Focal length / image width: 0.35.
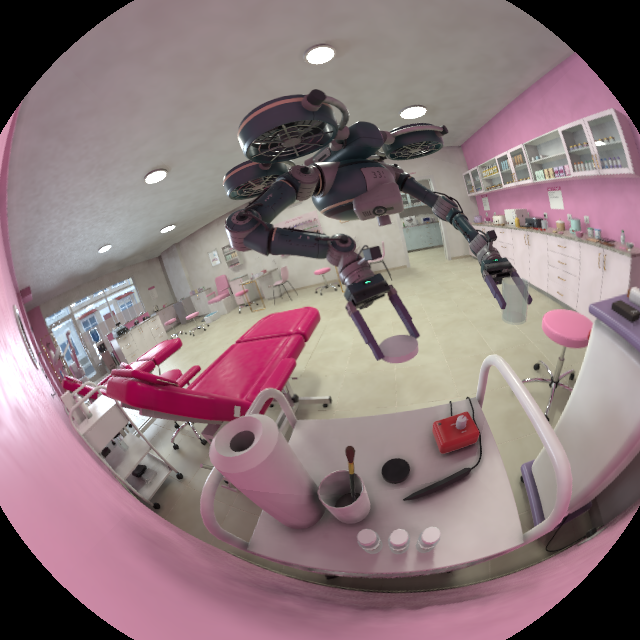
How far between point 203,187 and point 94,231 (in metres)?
2.151

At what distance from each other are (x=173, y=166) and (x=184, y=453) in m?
3.265

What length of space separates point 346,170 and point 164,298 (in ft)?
29.552

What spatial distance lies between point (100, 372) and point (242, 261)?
5789 millimetres

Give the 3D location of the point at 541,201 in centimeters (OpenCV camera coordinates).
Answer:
(318.5, -170.4, 172.2)

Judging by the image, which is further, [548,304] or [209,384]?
[548,304]

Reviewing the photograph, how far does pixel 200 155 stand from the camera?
2044 mm

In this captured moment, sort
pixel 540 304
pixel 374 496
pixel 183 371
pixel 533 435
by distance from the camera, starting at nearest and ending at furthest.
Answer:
pixel 374 496 → pixel 533 435 → pixel 540 304 → pixel 183 371

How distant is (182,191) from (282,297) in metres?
3.638

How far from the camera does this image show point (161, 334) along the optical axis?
5069 millimetres

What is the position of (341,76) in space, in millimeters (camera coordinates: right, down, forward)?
(209, -2365, 1222)

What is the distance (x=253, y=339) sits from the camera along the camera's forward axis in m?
1.533

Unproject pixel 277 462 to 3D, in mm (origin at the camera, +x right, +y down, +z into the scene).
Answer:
(-51, 171, 227)

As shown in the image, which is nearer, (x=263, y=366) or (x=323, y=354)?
(x=263, y=366)

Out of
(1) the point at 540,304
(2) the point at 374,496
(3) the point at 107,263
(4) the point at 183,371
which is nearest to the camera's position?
(2) the point at 374,496

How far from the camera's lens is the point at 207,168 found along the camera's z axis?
2500mm

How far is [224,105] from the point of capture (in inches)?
50.12

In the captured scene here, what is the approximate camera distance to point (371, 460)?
0.388 meters

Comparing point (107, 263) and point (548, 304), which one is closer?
point (548, 304)

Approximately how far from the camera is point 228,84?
3.261ft

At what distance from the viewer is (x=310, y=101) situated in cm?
27.8

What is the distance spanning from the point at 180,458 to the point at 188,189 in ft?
12.779

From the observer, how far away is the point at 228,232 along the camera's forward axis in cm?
42.1
